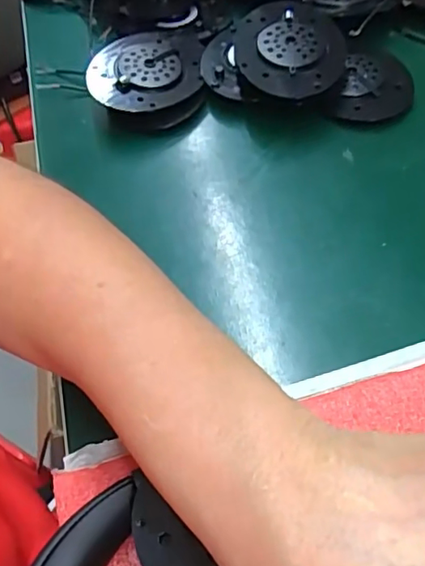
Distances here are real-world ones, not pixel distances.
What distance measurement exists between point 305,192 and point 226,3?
193 mm

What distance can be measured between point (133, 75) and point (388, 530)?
0.33m

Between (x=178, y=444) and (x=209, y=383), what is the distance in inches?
0.84

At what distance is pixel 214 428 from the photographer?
5.96 inches

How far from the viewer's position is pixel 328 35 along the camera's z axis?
37.3 centimetres

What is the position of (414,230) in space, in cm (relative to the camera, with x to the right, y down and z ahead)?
(11.1, -2.8, 30.8)

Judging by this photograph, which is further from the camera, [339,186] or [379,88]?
[379,88]

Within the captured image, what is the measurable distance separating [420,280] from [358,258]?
3.5cm

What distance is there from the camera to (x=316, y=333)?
0.28 m

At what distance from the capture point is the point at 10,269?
213mm

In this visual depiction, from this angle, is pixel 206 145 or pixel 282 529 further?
pixel 206 145

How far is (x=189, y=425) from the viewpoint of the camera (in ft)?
0.50

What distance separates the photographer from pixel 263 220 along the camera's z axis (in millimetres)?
324

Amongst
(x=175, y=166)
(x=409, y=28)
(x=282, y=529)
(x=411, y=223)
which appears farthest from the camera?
(x=409, y=28)

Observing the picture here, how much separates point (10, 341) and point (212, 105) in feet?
0.73

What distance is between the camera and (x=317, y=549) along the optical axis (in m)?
0.13

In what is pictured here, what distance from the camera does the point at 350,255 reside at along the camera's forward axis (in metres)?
0.30

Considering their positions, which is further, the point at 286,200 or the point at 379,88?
the point at 379,88

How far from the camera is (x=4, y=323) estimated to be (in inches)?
8.77

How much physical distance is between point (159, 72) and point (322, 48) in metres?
0.10

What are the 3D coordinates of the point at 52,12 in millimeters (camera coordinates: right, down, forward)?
(-124, -207, 478)

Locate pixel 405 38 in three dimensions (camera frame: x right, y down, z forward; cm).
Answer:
(13.8, -17.0, 41.8)

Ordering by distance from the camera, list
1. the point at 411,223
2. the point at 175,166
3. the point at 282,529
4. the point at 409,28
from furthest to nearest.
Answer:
the point at 409,28 → the point at 175,166 → the point at 411,223 → the point at 282,529
